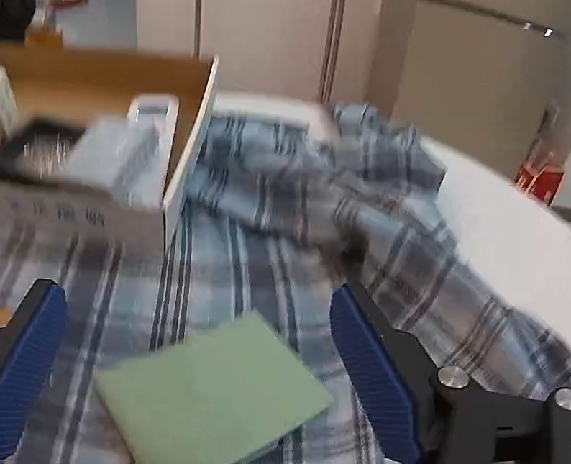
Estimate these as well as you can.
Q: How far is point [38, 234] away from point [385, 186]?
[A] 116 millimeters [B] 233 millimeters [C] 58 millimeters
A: B
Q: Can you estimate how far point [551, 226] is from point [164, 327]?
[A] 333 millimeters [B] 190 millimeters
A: A
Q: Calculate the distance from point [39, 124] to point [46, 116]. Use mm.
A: 9 millimeters.
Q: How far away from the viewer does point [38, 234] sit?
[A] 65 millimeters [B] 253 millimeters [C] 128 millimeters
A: B
